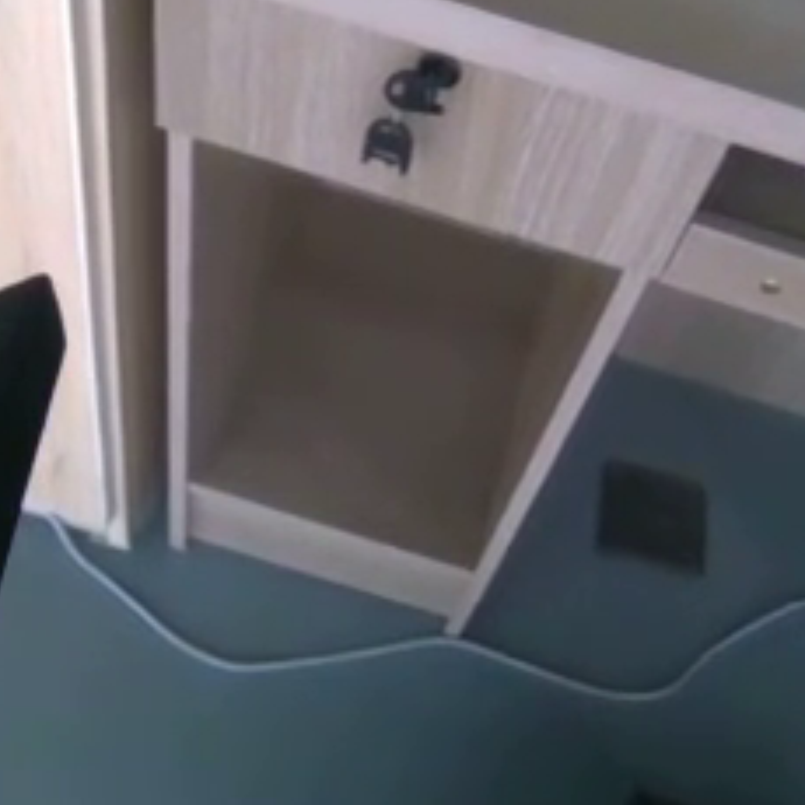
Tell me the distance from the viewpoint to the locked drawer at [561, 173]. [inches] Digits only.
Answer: 23.3
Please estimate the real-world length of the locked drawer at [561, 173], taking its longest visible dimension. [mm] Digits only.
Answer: 285
